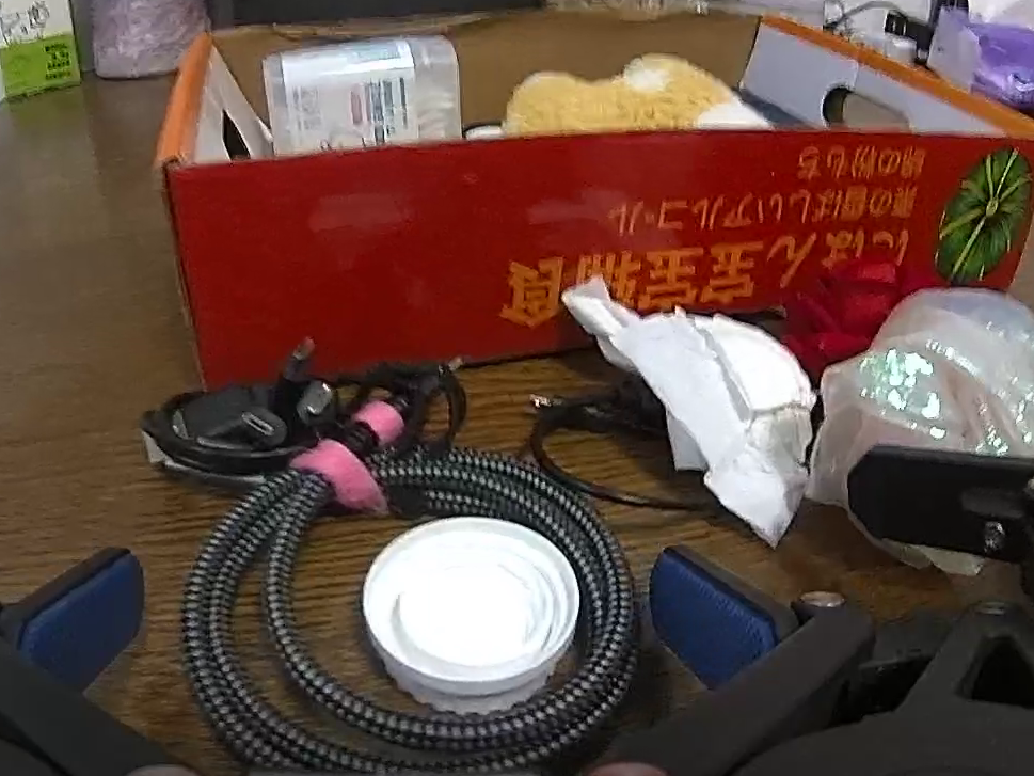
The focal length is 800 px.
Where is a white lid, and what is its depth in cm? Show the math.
Location: (472, 610)
Opposite edges: (363, 615), (577, 615)
Apparent size = 577 - 363 = 214 px
Real size ≈ 4.1 cm
Depth = focal length * real size / apparent size = 800 * 4.1 / 214 = 15.3 cm
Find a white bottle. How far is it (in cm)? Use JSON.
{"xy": [363, 92], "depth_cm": 33.1}
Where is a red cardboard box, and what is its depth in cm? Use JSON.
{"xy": [406, 263], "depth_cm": 21.3}
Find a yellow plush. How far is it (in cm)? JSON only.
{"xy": [619, 97], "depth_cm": 29.6}
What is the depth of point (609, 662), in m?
0.136
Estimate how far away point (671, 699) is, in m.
0.141
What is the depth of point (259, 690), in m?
0.142
